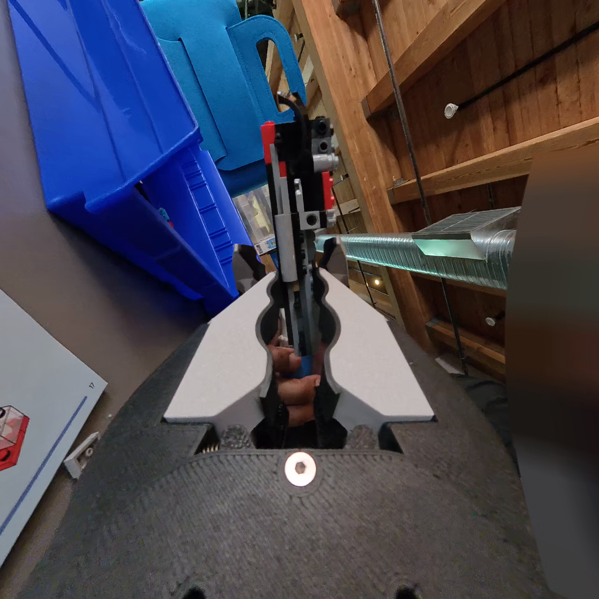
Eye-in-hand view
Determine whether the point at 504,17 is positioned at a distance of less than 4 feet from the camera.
No.

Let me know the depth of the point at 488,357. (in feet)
11.2 feet.

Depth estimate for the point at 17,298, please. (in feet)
0.4 feet.

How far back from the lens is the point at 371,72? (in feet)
11.2 feet.

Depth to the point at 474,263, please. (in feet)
6.7 feet.

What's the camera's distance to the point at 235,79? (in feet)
1.5 feet.

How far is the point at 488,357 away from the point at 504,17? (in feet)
11.3 feet.

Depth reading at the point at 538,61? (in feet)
6.1 feet.

